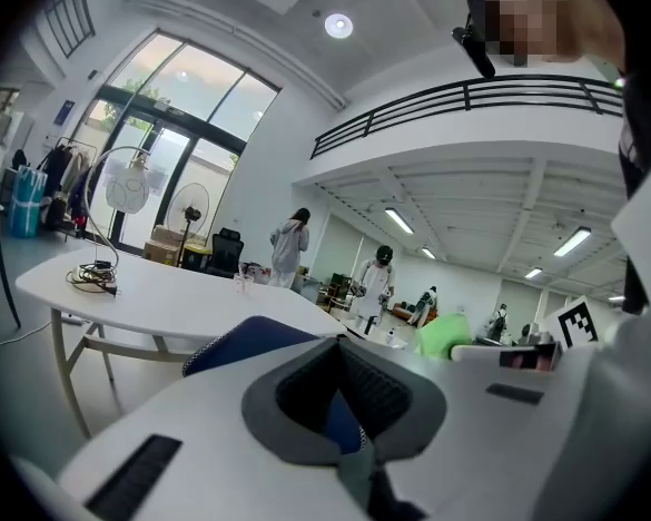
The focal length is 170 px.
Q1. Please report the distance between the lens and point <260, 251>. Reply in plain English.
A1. The z-distance from the camera to point <260, 251> is 3.33 metres.

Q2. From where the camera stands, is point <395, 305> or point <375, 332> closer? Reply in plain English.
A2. The nearer to the camera, of point <395, 305> and point <375, 332>, is point <375, 332>.

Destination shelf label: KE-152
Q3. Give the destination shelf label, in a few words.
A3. KE-152

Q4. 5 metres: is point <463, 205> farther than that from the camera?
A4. nope

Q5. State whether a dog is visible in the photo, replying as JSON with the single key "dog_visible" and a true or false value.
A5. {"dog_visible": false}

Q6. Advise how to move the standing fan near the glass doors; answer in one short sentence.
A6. Hold it by its pole and keep clear of the blades.

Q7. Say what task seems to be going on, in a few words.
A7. Unclear; people working in a workshop

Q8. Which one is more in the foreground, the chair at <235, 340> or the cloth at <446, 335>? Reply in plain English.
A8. From the camera's viewpoint, the closer of the chair at <235, 340> and the cloth at <446, 335> is the cloth.

